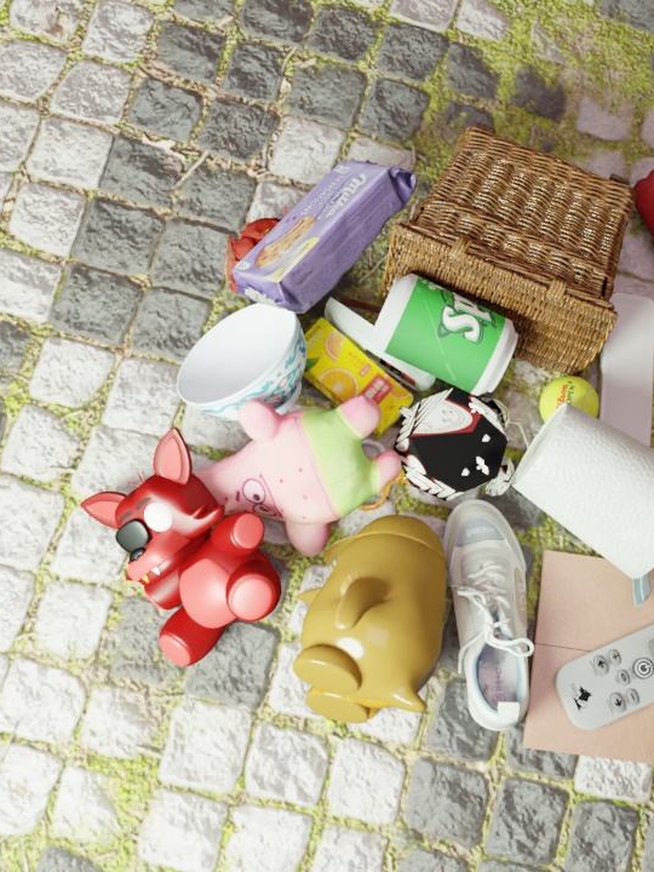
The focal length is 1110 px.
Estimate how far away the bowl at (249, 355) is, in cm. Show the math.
Opposite edges: (179, 368), (305, 368)
Real size ≈ 13.0 cm
Apparent size = 305 - 179 = 126 px
Distance from the camera = focal length × real size / apparent size = 1110 × 13.0 / 126 = 114.5 cm
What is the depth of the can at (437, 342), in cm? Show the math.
Opposite edges: (382, 306), (508, 366)
Real size ≈ 14.6 cm
Apparent size = √((508 - 382)² + (366 - 306)²) = 140 px
Distance from the camera = focal length × real size / apparent size = 1110 × 14.6 / 140 = 115.8 cm
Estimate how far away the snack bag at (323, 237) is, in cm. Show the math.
Opposite edges: (393, 166), (258, 302)
Real size ≈ 19.7 cm
Apparent size = √((393 - 258)² + (302 - 166)²) = 192 px
Distance from the camera = focal length × real size / apparent size = 1110 × 19.7 / 192 = 113.9 cm
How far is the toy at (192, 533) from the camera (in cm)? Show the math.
Opposite edges: (160, 438), (274, 610)
Real size ≈ 20.2 cm
Apparent size = √((274 - 160)² + (610 - 438)²) = 206 px
Distance from the camera = focal length × real size / apparent size = 1110 × 20.2 / 206 = 108.8 cm
